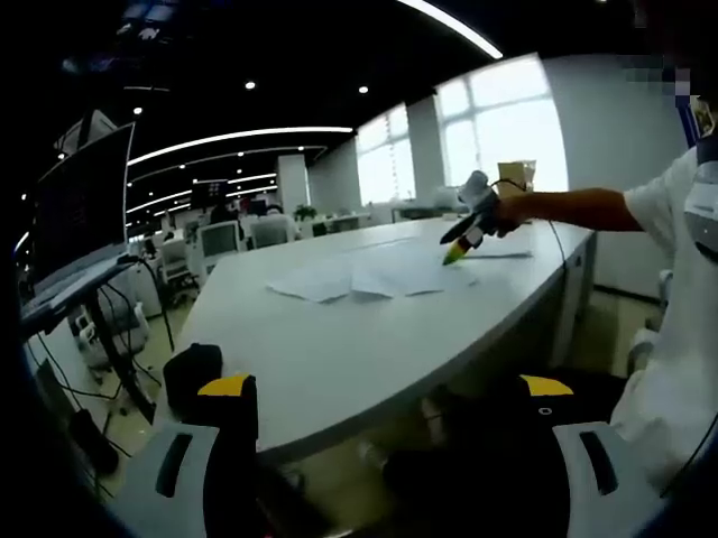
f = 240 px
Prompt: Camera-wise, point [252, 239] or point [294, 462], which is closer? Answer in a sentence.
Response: Point [294, 462] is closer.

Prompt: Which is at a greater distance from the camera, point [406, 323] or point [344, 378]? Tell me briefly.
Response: Point [406, 323].

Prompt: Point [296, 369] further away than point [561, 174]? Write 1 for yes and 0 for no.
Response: 0

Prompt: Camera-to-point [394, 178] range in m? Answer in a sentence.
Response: It's roughly 4.08 m from the lens.

